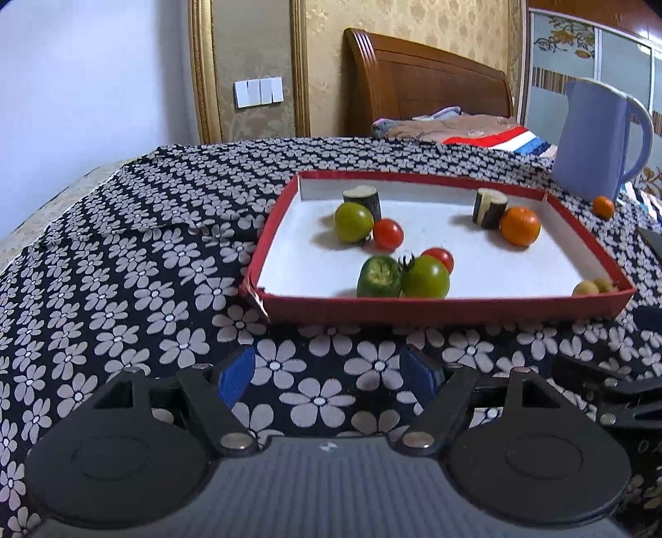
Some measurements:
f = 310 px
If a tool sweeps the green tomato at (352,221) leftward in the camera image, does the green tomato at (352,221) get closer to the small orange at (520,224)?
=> no
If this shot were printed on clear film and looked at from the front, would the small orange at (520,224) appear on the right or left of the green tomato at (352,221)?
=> right
